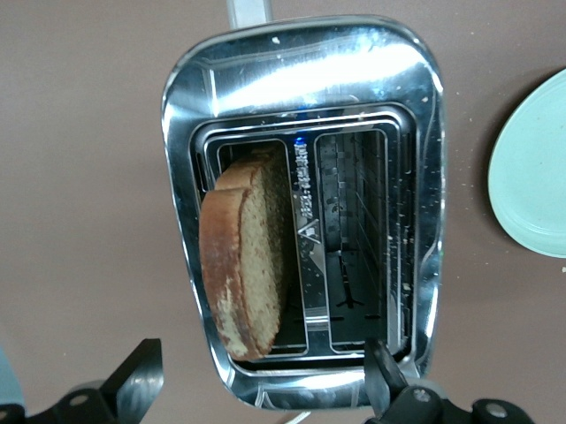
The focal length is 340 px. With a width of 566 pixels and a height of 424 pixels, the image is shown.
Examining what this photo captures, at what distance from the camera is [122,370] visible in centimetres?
12.1

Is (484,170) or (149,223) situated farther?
(149,223)

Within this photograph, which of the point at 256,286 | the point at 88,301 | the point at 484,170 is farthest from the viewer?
the point at 88,301

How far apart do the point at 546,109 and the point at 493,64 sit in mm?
67

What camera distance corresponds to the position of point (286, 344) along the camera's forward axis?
0.737 feet

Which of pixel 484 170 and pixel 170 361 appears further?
pixel 170 361

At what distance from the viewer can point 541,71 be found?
32.4 centimetres

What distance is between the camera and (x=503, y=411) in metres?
0.093

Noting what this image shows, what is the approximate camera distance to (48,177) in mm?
381

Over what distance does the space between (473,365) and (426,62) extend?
424 millimetres

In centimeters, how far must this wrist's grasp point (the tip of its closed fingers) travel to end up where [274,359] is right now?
7.0

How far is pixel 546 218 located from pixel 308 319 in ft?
1.015

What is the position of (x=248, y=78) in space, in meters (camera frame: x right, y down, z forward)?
(-0.018, -0.068, 0.168)

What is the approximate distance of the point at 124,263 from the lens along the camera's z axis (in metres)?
0.413

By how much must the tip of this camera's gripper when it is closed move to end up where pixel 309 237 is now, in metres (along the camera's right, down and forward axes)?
(0.024, -0.050, 0.032)

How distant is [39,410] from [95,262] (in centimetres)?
28.0

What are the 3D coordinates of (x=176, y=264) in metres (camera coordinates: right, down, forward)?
(-0.131, 0.059, 0.410)

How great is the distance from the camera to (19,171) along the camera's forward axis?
1.247ft

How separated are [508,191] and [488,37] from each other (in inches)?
5.98

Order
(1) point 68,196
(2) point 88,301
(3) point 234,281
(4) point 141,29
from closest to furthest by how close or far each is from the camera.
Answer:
(3) point 234,281 < (4) point 141,29 < (1) point 68,196 < (2) point 88,301

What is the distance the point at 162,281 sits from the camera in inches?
16.49

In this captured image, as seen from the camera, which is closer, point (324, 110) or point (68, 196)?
point (324, 110)

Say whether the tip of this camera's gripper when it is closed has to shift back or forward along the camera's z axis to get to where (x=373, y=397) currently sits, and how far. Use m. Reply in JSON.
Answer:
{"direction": "back", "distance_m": 0.031}

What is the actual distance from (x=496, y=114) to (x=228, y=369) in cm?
34.0

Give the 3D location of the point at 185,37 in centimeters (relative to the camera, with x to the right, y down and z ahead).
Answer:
(-9.7, -17.2, 32.8)

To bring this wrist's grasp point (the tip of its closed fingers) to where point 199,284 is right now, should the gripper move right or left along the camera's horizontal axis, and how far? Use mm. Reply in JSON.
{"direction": "left", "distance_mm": 43}

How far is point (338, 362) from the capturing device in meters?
0.224
